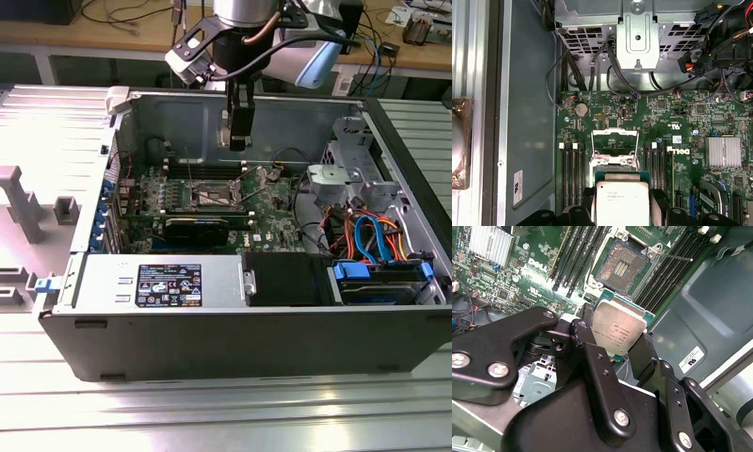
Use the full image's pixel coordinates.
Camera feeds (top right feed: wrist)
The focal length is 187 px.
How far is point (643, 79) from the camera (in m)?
0.301
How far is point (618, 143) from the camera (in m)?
0.285
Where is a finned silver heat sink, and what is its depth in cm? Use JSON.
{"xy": [722, 152], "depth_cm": 26.2}
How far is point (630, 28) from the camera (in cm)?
21.0
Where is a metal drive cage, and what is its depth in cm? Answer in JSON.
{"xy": [637, 33], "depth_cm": 20.9}
